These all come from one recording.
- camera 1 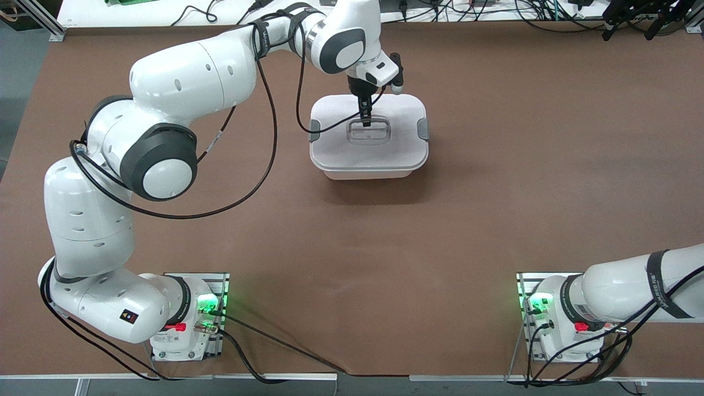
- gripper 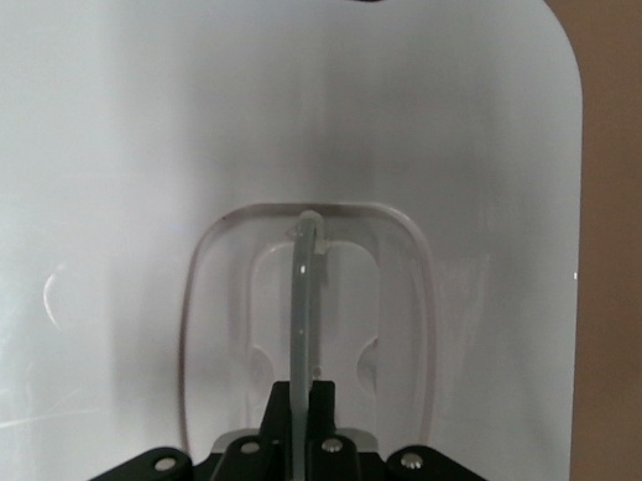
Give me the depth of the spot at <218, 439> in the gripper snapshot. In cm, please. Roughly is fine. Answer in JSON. {"value_cm": 18}
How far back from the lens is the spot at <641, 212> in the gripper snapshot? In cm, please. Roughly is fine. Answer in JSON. {"value_cm": 38}
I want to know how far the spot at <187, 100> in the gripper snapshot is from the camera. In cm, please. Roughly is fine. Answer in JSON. {"value_cm": 19}
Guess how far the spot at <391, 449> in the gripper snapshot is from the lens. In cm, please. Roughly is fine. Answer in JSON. {"value_cm": 21}
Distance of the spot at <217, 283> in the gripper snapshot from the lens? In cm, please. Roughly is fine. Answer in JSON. {"value_cm": 20}
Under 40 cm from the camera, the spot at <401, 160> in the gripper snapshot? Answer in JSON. {"value": true}
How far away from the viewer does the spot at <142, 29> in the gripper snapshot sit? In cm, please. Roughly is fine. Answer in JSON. {"value_cm": 18}
